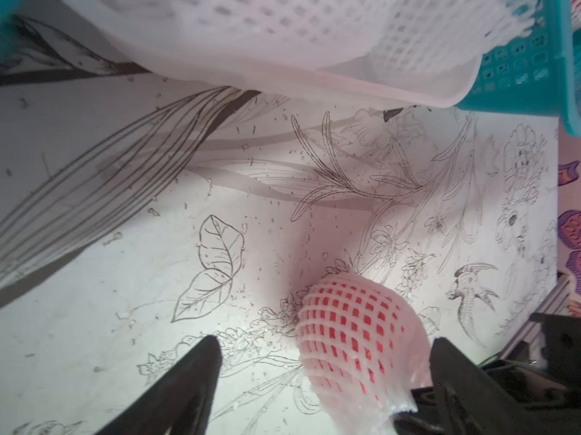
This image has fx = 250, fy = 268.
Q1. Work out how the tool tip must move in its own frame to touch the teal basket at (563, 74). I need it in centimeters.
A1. right 15.7, up 9.1 and forward 12.1

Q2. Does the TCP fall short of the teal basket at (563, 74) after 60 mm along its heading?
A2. Yes

